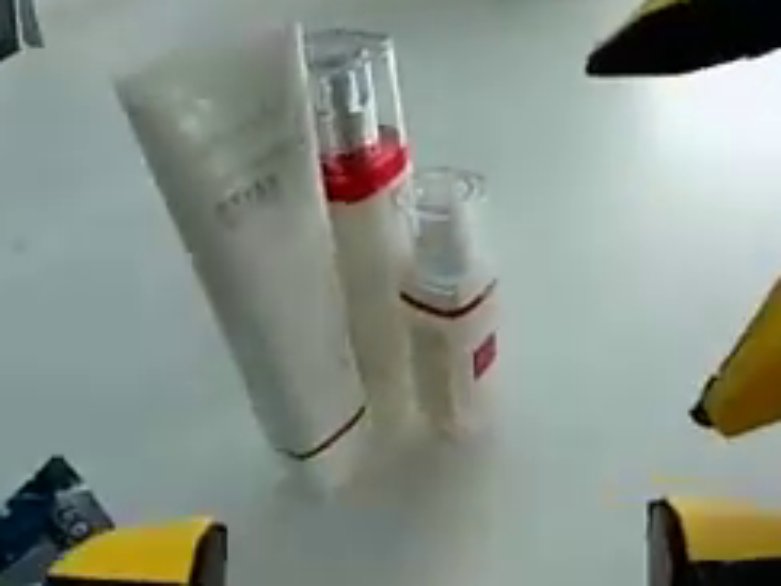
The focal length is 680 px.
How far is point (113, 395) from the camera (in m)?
0.315
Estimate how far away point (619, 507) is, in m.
0.239
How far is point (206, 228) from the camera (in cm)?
18.3
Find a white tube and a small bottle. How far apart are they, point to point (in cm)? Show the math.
White tube: pixel (222, 113), depth ~ 17.8 cm
Small bottle: pixel (449, 289), depth ~ 23.0 cm
Gap in the image plane ~ 8.4 cm
Depth gap = 23.0 - 17.8 = 5.2 cm
Total distance = sqrt(gap in the image plane**2 + depth gap**2) = sqrt(8.4**2 + 5.2**2) = 9.9 cm
